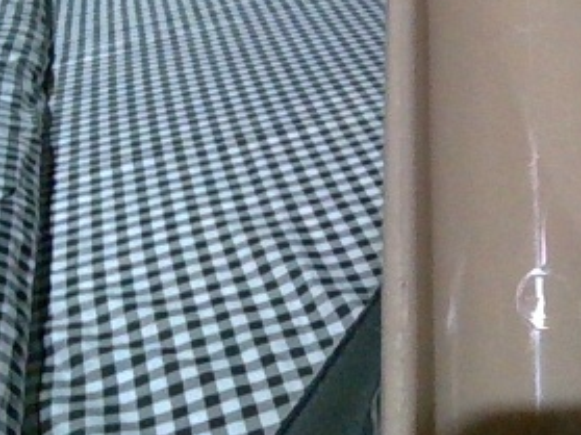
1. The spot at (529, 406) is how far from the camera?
7.5 cm
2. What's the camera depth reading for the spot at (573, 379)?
7.4 cm
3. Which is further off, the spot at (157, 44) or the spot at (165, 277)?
the spot at (157, 44)
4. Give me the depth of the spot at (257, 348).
62.7 cm
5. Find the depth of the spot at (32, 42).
111.9 cm
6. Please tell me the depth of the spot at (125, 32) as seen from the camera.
124.3 cm
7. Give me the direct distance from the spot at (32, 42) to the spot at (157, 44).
15.8 cm
